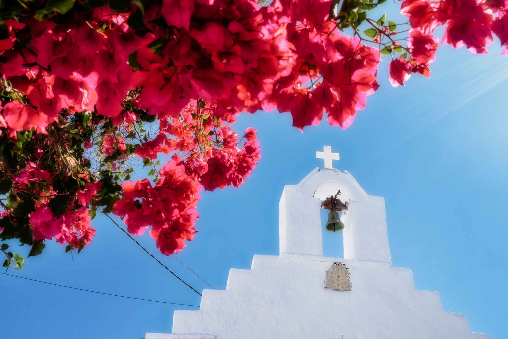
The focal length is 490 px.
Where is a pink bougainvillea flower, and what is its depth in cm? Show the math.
Pixel: (422, 46)
Endpoints: (412, 29), (430, 62)
Span in pixels = √((430 − 412)² + (62 − 29)²) = 38 px
Actual span ≈ 4.5 cm
Depth = focal length × actual span ÷ span in pixels = 490 × 4.5 ÷ 38 = 58.0 cm
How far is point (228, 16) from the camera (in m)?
0.521
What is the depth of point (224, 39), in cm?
51.7
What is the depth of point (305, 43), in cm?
54.5
